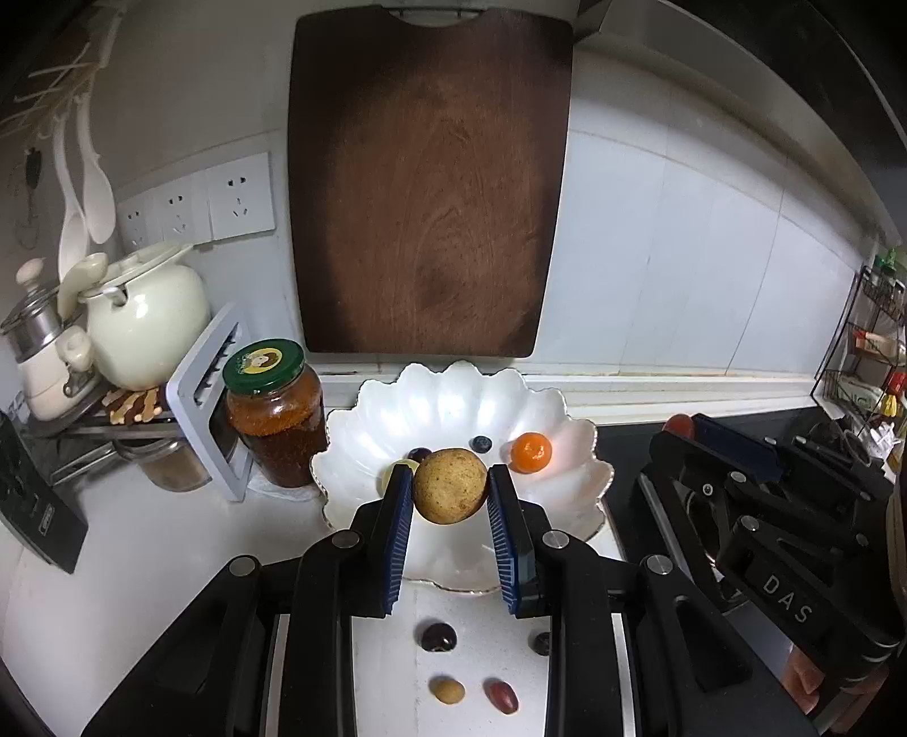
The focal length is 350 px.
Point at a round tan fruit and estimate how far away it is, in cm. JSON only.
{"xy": [450, 486], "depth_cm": 10.7}
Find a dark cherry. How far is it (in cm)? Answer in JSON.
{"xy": [437, 636], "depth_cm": 21.8}
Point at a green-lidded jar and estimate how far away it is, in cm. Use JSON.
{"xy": [276, 414], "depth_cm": 28.3}
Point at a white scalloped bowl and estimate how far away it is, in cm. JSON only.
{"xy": [368, 409], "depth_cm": 37.8}
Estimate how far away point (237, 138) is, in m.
0.247
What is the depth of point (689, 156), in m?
0.273
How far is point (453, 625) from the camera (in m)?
0.243
